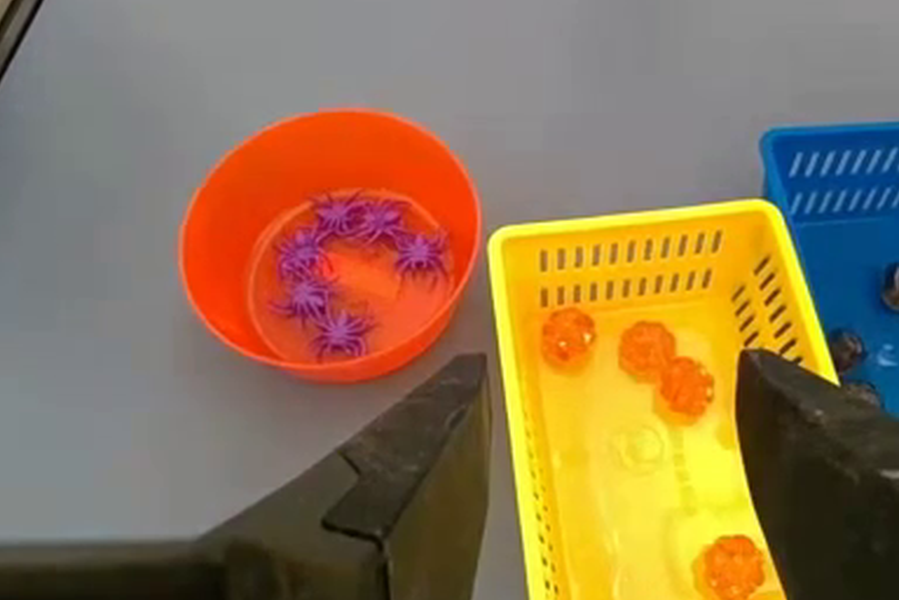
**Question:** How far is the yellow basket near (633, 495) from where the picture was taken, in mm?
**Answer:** 293 millimeters

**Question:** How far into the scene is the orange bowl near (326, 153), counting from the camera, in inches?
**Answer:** 13.4 inches

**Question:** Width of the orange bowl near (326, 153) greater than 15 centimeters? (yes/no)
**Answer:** no

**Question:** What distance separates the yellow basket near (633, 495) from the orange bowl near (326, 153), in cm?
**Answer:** 19.7 centimeters

